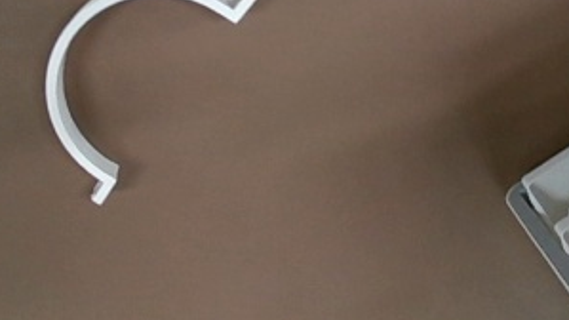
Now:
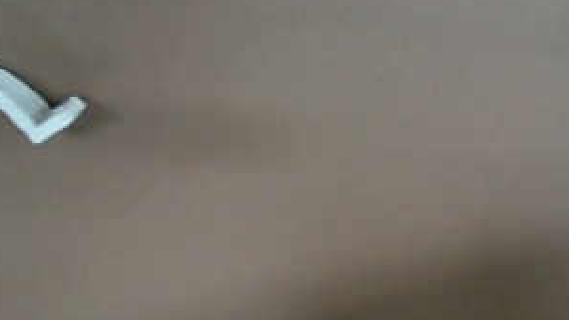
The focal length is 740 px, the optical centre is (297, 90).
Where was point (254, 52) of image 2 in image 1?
out of view
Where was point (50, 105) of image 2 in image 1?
out of view
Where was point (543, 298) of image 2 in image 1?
out of view
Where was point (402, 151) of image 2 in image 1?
out of view
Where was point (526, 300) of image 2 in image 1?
out of view
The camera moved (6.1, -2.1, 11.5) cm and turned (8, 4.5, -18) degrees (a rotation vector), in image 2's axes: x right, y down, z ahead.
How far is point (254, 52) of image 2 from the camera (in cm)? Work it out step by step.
In image 1: out of view, so can't triangulate
Depth by eye ≈ 40.3 cm
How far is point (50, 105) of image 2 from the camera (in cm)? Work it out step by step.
In image 1: out of view, so can't triangulate
Depth by eye ≈ 40.2 cm
